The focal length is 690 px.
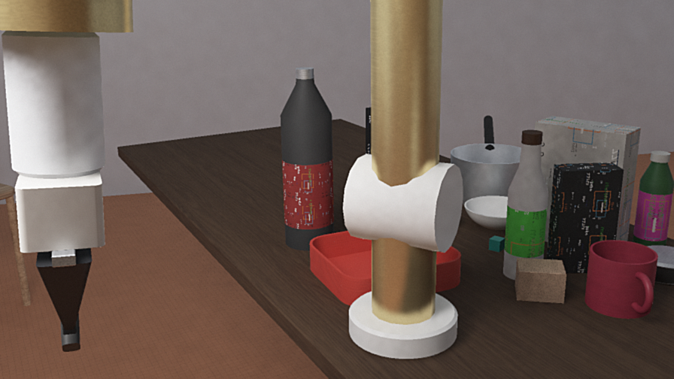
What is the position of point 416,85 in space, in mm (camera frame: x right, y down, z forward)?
(90, -119, 789)

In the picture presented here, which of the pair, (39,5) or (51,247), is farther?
(51,247)

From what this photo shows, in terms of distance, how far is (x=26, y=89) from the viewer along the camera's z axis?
352mm

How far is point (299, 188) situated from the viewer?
117.8cm

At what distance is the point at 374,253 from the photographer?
0.879 m

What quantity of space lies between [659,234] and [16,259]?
7.257ft

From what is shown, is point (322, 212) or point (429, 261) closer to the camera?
point (429, 261)

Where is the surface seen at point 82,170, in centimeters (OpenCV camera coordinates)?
(-13.6, -1.0, 37.0)

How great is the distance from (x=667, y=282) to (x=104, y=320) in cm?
198.8

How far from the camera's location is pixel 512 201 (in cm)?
105.5

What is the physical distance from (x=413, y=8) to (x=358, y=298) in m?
0.432

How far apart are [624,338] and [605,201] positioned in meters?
0.241

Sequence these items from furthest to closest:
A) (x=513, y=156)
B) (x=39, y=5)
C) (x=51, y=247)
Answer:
(x=513, y=156)
(x=51, y=247)
(x=39, y=5)

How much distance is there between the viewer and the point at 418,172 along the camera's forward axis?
0.822 meters

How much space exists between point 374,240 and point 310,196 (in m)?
0.324

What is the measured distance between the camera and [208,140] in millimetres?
2020

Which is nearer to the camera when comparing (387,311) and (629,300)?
(387,311)

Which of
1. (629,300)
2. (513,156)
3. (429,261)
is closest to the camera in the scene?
(429,261)

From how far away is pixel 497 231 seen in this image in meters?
1.285

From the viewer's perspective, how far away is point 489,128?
160.9cm

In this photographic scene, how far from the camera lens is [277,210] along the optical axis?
141.4 centimetres

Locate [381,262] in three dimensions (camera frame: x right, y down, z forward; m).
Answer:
(0.055, 0.092, 0.871)

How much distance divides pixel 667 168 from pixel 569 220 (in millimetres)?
229
